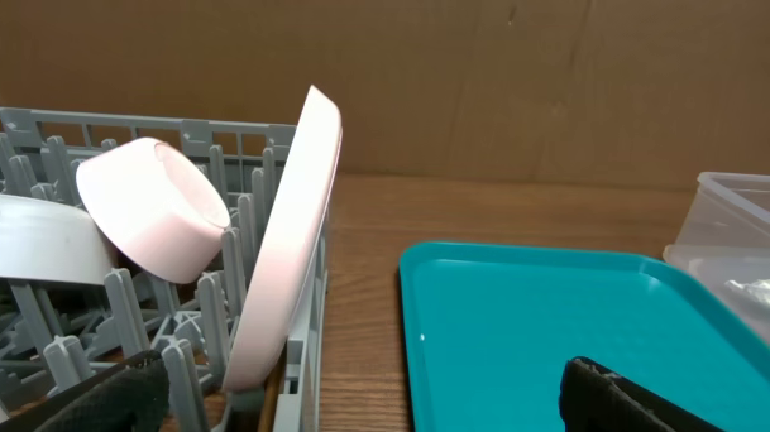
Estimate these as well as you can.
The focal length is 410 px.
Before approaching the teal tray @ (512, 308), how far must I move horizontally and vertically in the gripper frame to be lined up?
right by 133 mm, down by 157 mm

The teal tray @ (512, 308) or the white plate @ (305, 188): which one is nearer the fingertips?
the white plate

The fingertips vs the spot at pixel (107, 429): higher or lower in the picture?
higher

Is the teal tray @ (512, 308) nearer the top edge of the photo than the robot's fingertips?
yes

